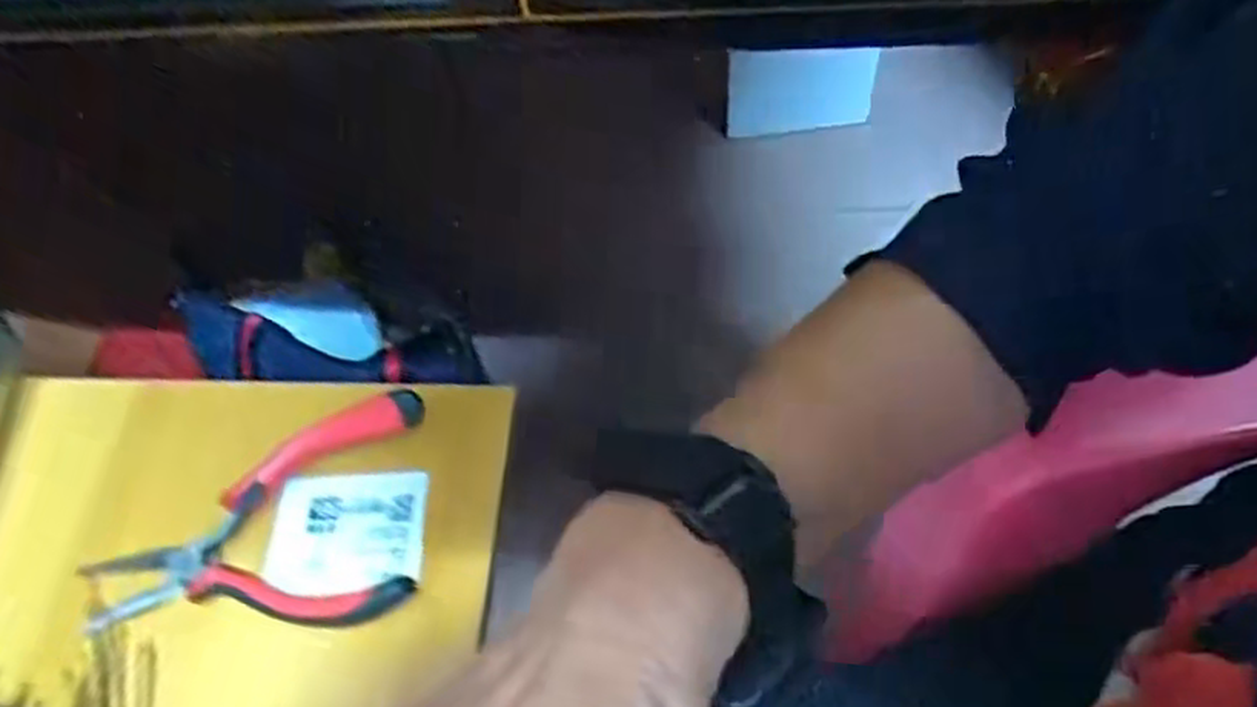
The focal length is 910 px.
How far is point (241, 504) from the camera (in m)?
0.34
